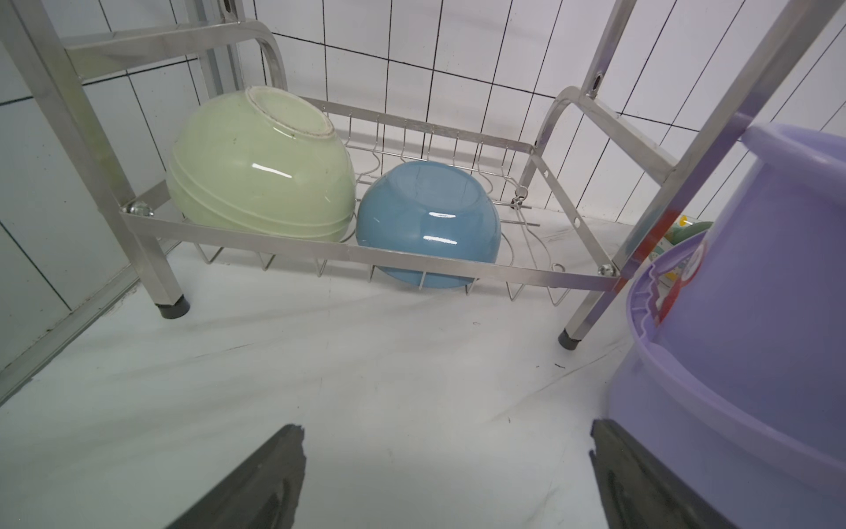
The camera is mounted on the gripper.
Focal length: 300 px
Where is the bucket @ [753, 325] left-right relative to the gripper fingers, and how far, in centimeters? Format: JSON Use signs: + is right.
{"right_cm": 12.7}
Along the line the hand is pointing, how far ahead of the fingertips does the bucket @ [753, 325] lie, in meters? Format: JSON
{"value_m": 0.033}
